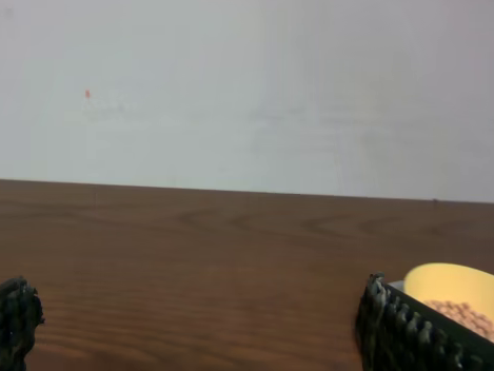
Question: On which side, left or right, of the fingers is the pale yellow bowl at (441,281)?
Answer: right

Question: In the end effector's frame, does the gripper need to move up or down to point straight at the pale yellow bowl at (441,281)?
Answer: down

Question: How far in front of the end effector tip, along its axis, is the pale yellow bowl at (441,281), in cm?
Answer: 18.1

